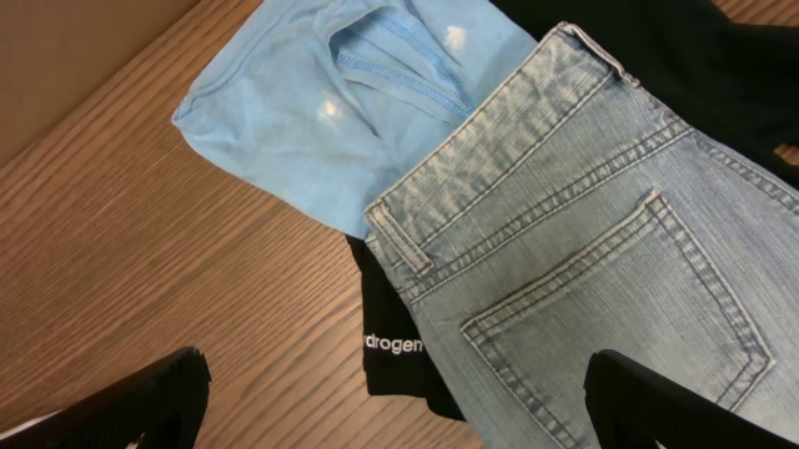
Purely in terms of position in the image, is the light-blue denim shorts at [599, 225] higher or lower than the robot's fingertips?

higher

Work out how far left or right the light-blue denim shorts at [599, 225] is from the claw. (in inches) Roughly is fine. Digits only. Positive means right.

4

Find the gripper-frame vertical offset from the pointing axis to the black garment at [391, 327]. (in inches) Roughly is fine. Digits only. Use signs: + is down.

4

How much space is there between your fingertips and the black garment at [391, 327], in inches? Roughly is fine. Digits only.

7

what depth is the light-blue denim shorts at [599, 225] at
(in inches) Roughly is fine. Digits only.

9

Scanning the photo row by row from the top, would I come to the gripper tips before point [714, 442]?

yes

